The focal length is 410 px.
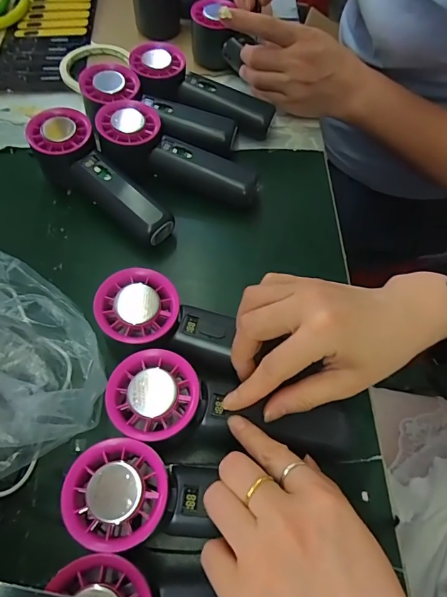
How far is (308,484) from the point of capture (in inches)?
7.75

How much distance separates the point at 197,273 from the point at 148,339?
0.105 metres

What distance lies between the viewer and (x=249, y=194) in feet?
1.235

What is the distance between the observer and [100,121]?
0.370 m

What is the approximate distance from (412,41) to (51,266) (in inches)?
15.61

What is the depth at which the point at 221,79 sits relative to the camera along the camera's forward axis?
1.620 ft

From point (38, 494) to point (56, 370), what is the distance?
0.082m

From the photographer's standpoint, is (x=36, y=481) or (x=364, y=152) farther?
(x=364, y=152)

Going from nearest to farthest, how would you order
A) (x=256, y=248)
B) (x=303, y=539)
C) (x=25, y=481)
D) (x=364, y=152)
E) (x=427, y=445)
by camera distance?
(x=303, y=539) < (x=25, y=481) < (x=256, y=248) < (x=427, y=445) < (x=364, y=152)

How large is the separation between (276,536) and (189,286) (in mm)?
218

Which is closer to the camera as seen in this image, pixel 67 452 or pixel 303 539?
pixel 303 539

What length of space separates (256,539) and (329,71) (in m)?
0.412

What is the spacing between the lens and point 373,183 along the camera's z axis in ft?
1.896

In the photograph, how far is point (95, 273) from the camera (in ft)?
1.172

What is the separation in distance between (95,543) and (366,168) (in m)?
0.543

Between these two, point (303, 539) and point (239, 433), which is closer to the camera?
point (303, 539)

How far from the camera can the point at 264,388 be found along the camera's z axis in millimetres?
245

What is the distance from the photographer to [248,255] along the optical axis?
1.230ft

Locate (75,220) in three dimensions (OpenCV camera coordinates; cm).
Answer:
(-13.8, -7.3, 37.9)

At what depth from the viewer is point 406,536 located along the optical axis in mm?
291

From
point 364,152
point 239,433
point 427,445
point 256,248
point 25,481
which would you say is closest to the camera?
point 239,433

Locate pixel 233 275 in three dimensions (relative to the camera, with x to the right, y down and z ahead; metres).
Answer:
(0.009, -0.021, 0.365)

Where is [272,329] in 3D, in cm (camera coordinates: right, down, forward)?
(3.0, 1.9, 24.8)
